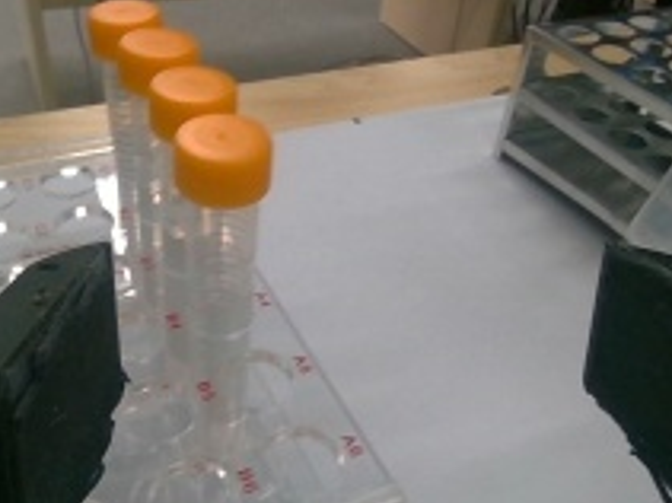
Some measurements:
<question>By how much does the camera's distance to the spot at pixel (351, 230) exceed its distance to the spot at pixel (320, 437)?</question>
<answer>~176 mm</answer>
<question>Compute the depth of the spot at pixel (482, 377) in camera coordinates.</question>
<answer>~261 mm</answer>
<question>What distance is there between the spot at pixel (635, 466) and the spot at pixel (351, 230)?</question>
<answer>~151 mm</answer>
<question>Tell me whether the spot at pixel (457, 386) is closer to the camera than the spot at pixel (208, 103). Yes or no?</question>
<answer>no</answer>
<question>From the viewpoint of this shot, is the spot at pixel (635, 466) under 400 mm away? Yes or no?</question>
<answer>yes</answer>
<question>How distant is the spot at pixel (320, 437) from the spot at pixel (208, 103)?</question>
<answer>~77 mm</answer>
